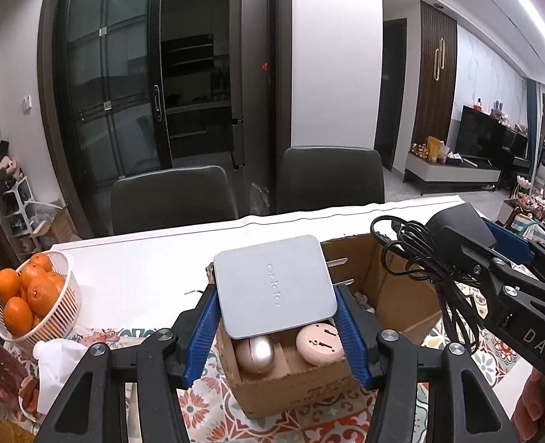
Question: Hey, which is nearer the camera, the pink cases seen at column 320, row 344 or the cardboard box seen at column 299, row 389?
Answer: cardboard box

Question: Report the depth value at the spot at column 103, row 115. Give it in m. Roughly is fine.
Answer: 1.08

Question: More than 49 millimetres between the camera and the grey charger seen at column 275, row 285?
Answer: yes

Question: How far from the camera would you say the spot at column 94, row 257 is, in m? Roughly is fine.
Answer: 0.48

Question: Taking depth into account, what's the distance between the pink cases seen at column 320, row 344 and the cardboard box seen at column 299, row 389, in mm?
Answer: 112

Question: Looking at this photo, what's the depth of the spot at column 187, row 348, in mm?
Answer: 69

